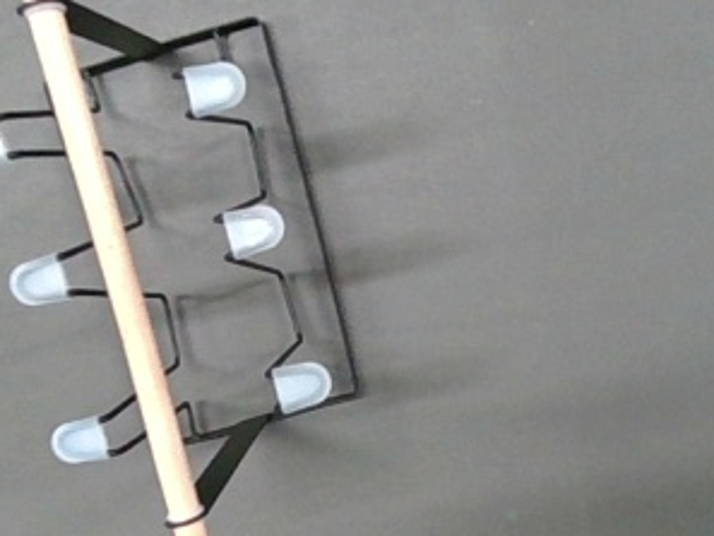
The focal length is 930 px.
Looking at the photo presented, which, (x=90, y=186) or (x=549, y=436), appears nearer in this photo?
(x=90, y=186)

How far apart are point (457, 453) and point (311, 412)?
0.10m

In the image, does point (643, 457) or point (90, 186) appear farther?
point (643, 457)

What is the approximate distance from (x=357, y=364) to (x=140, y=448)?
0.487ft

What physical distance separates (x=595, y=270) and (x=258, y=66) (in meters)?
0.23

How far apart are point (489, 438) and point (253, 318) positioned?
163 millimetres

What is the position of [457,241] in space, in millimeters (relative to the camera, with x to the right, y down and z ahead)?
(60, -14, 561)

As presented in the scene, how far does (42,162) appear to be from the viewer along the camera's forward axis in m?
0.57

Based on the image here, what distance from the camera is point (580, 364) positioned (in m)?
0.56

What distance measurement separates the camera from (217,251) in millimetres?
571

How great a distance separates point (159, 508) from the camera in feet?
1.92

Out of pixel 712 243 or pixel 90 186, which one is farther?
pixel 712 243

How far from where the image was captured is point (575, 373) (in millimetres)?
562

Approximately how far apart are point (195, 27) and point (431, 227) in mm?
178

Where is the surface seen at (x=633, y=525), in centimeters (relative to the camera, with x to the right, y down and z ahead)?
(17.4, 16.1, 56.6)

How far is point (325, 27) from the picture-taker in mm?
557

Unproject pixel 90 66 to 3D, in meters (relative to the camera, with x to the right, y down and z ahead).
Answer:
(-0.156, -0.116, 0.566)

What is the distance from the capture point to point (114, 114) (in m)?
0.57

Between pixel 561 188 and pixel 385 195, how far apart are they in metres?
0.10

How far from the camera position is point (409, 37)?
1.816ft

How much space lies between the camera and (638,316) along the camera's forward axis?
0.56m
